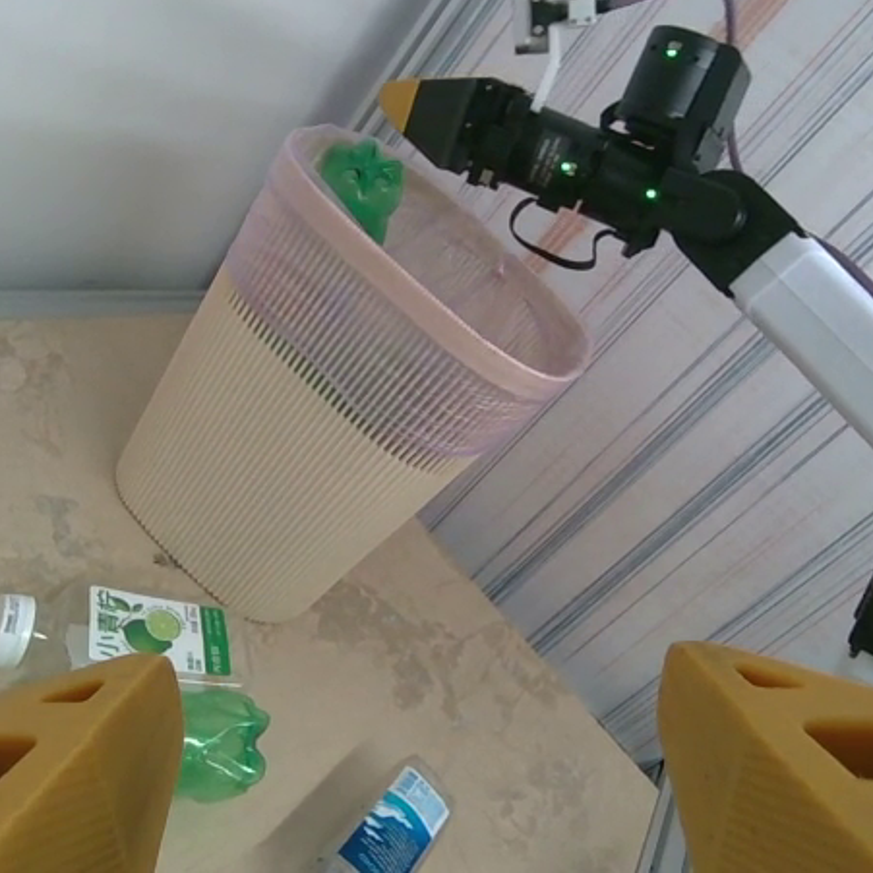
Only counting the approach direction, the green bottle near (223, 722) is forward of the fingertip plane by twenty-four centimetres.
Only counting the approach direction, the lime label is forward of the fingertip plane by twenty-nine centimetres.
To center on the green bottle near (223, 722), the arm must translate left.
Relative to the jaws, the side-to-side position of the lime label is seventeen centimetres to the left.
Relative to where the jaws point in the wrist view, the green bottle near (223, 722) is twenty-nine centimetres down.
